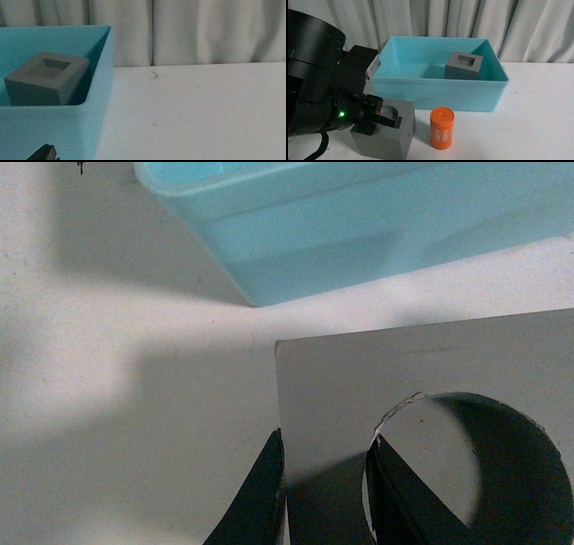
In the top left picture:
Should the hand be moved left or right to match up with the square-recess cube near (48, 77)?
Left
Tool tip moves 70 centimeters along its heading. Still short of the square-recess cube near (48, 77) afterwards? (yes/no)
No
